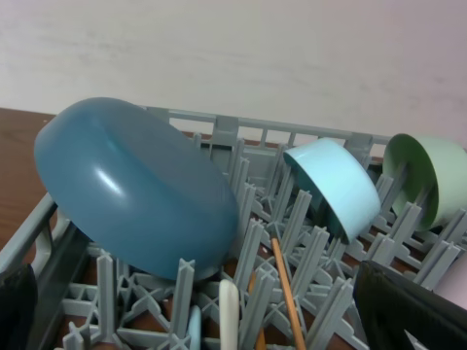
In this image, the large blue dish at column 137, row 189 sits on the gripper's left.
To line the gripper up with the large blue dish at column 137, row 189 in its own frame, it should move 39 mm to the left and 26 mm down.
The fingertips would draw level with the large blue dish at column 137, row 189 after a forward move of 115 mm.
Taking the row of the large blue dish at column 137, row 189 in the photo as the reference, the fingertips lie below it.
